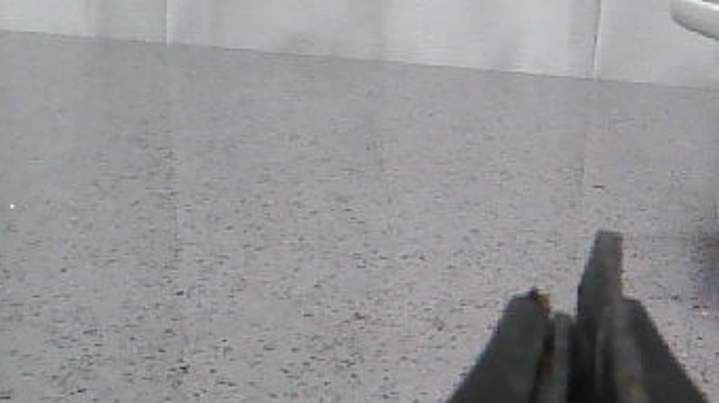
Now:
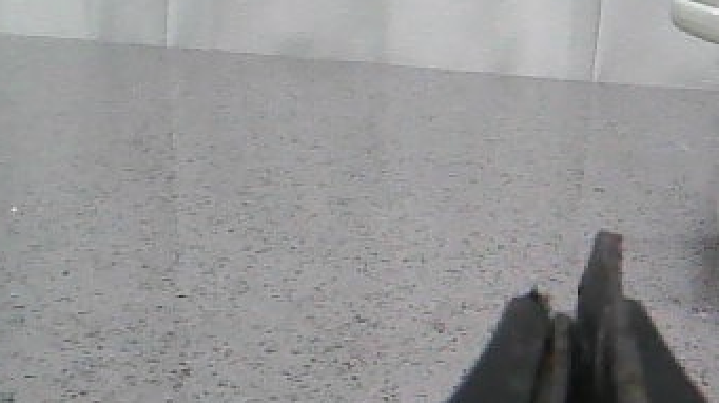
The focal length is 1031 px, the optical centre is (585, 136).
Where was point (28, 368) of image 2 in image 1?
[26, 365]
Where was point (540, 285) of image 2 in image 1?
[540, 284]
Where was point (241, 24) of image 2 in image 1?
[240, 21]
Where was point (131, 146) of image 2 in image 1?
[130, 143]
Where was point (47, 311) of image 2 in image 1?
[45, 308]
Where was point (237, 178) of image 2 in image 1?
[236, 175]
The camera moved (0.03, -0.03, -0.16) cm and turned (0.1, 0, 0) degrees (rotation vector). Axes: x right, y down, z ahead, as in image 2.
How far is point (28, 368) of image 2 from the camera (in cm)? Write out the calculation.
Same point in image 1: (26, 365)
Lens distortion: small
Corrected for the turn = (26, 365) rotated by (-0.1, 0, 0) degrees = (26, 367)
Parallax in x = 26 - 28 = -2 px, too small to triangulate
Depth by eye ≈ 32.6 cm
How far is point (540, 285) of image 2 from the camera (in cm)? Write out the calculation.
Same point in image 1: (540, 284)
Lens distortion: small
Corrected for the turn = (540, 284) rotated by (-0.1, 0, 0) degrees = (540, 286)
Parallax in y = 286 - 285 = 1 px, too small to triangulate
Depth by eye ≈ 41.9 cm
